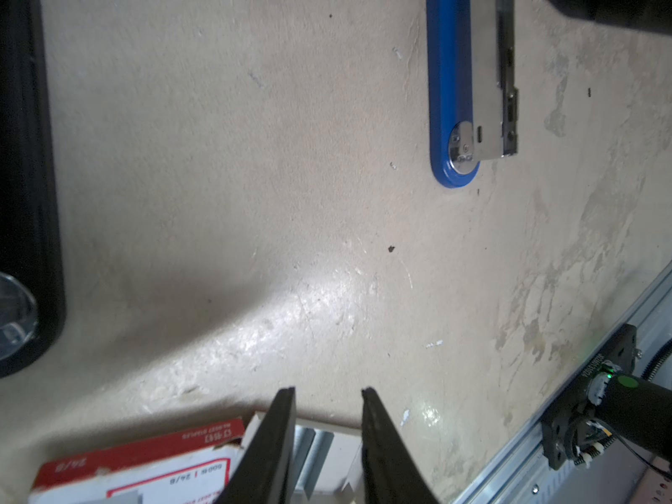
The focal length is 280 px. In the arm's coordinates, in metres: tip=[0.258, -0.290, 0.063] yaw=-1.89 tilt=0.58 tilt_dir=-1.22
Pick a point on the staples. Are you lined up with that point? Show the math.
Staples: at (310, 450)
Spot straight below the gripper: (276, 343)
Error right in the picture ≈ 0.016 m
Error up in the picture ≈ -0.057 m
Picture right, in the arm's axes = (cos(yaw), sin(yaw)) = (cos(-1.89), sin(-1.89)) = (-0.314, -0.949)
Picture up, in the arm's axes = (-sin(yaw), cos(yaw)) = (0.949, -0.314)
Move = error right * picture right + error up * picture up = 0.016 * (-0.314, -0.949) + (-0.057) * (0.949, -0.314) = (-0.059, 0.003) m
Target = tip + move = (0.258, -0.290) + (-0.059, 0.003) = (0.199, -0.287) m
Distance to move = sqrt((-0.059)^2 + 0.003^2) = 0.059 m
Lined up (within 0.02 m)? 0.059 >= 0.02, so no
